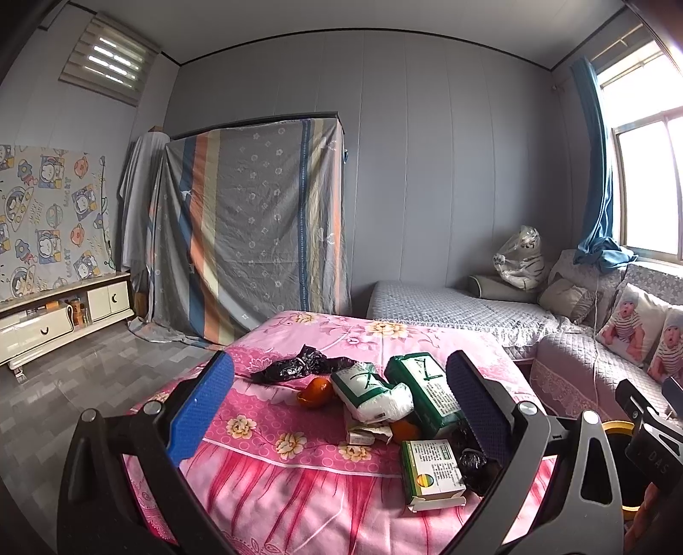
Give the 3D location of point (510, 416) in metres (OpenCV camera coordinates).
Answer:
(0.054, 0.045, 0.063)

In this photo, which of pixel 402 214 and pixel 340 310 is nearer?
pixel 340 310

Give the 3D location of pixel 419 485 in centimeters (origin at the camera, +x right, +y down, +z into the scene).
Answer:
(8.7, 23.2, 21.5)

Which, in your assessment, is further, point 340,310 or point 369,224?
point 369,224

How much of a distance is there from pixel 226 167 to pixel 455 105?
197.1 cm

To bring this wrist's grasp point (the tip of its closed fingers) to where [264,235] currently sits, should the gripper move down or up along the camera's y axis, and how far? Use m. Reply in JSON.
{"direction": "up", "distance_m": 0.310}

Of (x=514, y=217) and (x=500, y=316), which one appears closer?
(x=500, y=316)

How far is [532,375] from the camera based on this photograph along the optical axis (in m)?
1.03

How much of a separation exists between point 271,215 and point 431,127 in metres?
1.50

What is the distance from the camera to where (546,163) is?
174.2 cm

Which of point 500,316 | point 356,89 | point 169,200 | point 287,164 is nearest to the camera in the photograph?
point 500,316

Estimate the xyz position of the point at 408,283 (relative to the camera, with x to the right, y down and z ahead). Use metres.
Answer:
(0.543, 0.050, 2.083)

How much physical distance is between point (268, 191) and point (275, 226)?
0.24 metres

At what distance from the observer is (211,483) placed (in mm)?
211

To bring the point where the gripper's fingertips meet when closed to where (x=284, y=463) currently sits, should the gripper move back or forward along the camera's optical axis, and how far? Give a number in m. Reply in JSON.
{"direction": "forward", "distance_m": 0.142}

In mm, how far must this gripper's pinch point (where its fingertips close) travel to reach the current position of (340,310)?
1610

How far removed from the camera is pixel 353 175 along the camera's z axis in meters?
2.02

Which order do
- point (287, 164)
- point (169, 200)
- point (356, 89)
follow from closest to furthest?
point (287, 164), point (169, 200), point (356, 89)

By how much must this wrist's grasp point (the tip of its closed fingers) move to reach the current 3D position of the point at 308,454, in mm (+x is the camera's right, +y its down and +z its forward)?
(-44, 200, 160)

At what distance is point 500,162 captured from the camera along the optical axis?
6.008ft

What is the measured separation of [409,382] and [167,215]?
2.10 metres

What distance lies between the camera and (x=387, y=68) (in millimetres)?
1798

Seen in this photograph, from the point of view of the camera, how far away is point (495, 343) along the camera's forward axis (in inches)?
25.85

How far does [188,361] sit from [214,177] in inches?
50.68

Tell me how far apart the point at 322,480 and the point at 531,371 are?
1.32 m

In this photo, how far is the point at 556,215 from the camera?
71.12 inches

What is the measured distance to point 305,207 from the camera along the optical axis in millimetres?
1587
